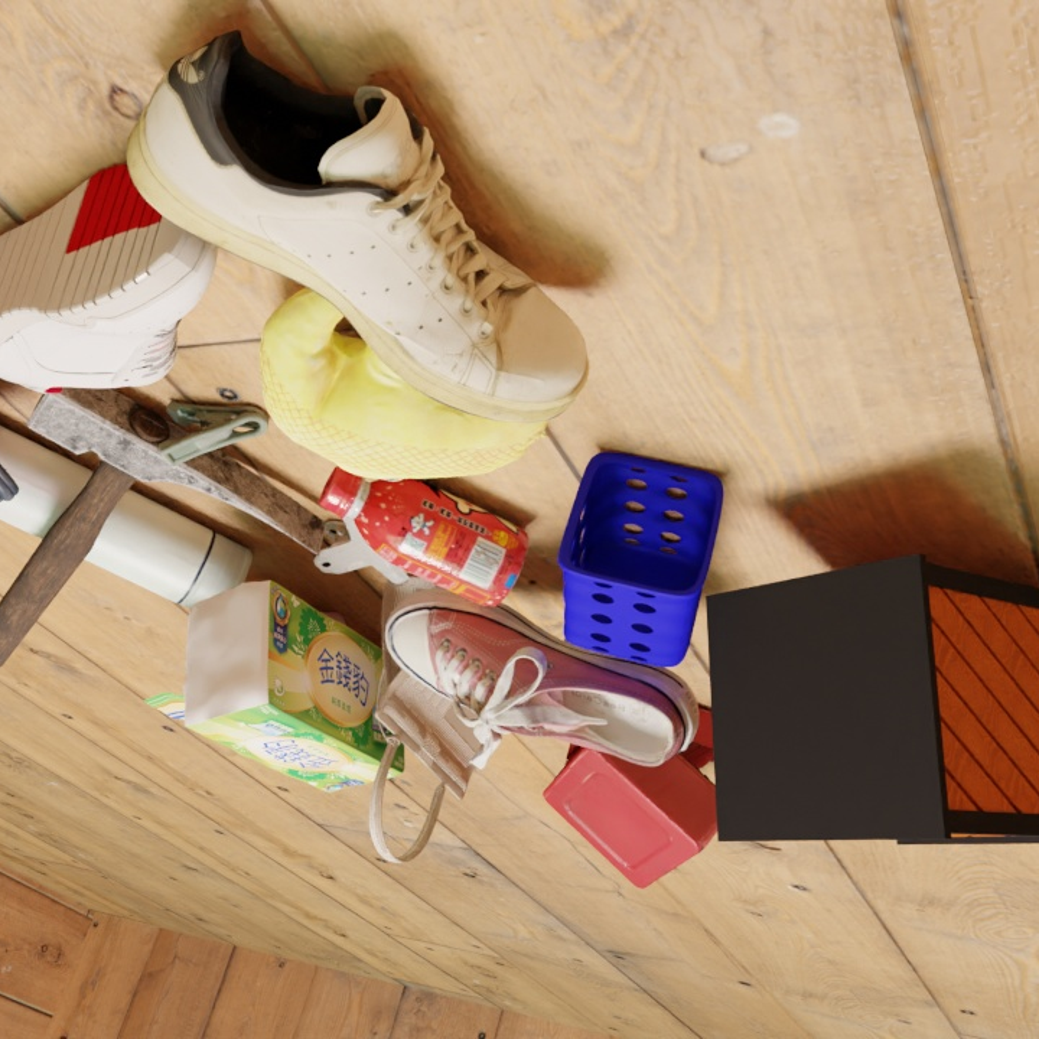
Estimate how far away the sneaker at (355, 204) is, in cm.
60.2
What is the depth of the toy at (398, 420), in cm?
75.0
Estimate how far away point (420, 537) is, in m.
0.853
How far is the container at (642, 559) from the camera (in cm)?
81.0
